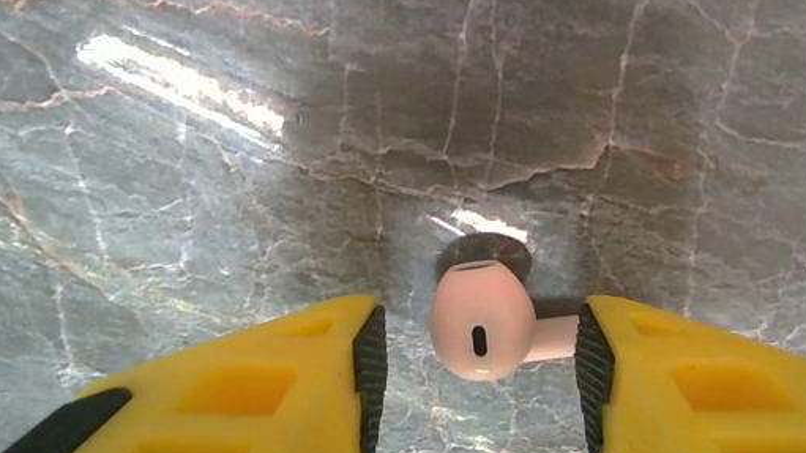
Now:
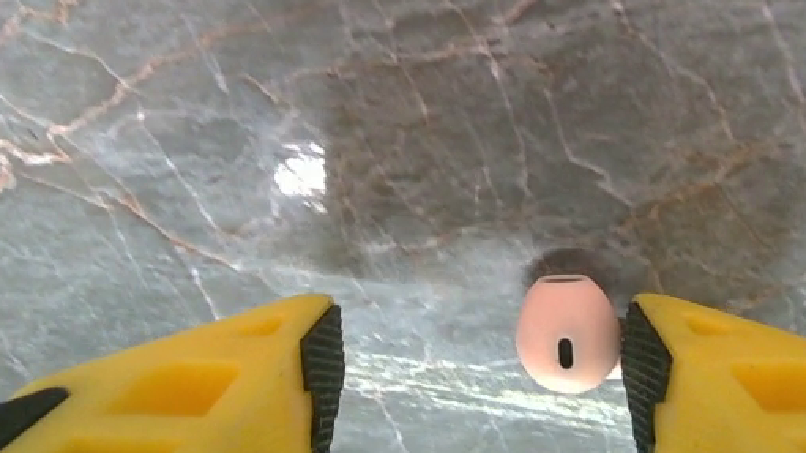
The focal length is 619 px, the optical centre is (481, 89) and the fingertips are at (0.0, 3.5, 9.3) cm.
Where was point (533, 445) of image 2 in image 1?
out of view
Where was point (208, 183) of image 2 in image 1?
[119, 216]
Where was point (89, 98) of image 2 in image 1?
[11, 91]
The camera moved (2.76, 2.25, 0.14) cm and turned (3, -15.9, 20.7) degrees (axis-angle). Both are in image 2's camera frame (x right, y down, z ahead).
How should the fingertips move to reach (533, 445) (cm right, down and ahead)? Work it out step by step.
In image 1: out of view, so can't triangulate
Depth ≈ 11.1 cm
Right of the camera = (x − centre x) × depth ÷ focal length = (533 − 481) × 11.1 ÷ 619 = 0.9 cm
Down from the camera = (y − centre y) × depth ÷ focal length = (445 − 89) × 11.1 ÷ 619 = 6.4 cm
From the fingertips = (right, down, depth) − fingertips = (0.9, 6.4, 11.1) − (0.0, 3.5, 9.3) = (0.9, 2.9, 1.8) cm
Between the fingers? no
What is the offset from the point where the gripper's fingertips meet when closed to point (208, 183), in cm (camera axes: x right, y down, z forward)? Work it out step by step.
In image 1: (119, 216)
Lens distortion: small
Without the rotation = (119, 216) rotated by (-3, 15.9, -20.7) degrees = (380, 316)
Parallax in x = 380 − 208 = 172 px
Pixels from centre = 380 − 481 = -101 px
Depth = (focal length × move right − pixels from centre × move ahead) ÷ parallax = (619 × 2.76 − (-101) × 0.14) ÷ 172 = (1708.44 − (-14.14)) ÷ 172 = 1722.58 ÷ 172 = 10.0 cm
Right of the camera = (x − centre x) × depth ÷ focal length = (208 − 481) × 10.0 ÷ 619 = -4.4 cm
Down from the camera = (y − centre y) × depth ÷ focal length = (183 − 89) × 10.0 ÷ 619 = 1.5 cm
From the fingertips = (right, down, depth) − fingertips = (-4.4, 1.5, 10.0) − (0.0, 3.5, 9.3) = (-4.4, -2.0, 0.7) cm
Between the fingers? maybe
